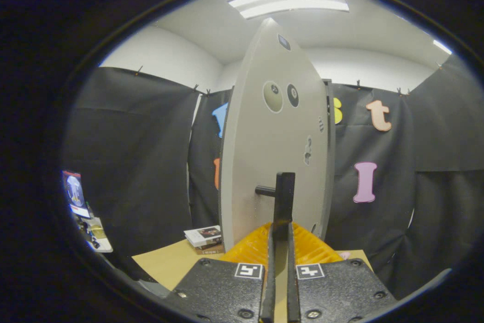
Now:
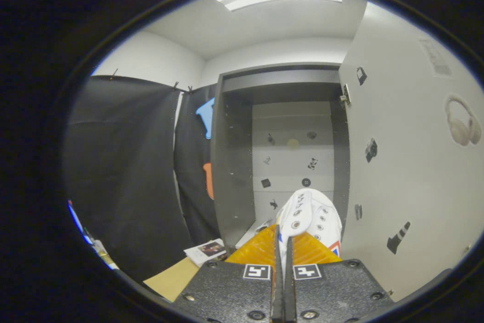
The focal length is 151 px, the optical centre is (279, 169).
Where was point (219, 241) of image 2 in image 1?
[217, 227]
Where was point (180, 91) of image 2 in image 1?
[199, 93]
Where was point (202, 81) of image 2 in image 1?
[219, 85]
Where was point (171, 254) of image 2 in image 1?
[170, 234]
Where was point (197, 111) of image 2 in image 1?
[213, 113]
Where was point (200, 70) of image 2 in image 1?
[218, 74]
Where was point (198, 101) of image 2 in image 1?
[214, 103]
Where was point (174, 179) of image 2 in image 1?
[186, 170]
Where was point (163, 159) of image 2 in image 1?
[178, 152]
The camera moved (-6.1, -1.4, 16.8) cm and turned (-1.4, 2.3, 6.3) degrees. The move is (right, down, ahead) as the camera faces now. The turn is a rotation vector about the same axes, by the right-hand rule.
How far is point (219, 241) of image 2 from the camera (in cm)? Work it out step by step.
In image 1: (217, 227)
Lens distortion: too large to triangulate
Depth by eye ≈ 74.6 cm
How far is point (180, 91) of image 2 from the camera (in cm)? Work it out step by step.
In image 1: (199, 93)
Lens distortion: too large to triangulate
Depth by eye ≈ 94.0 cm
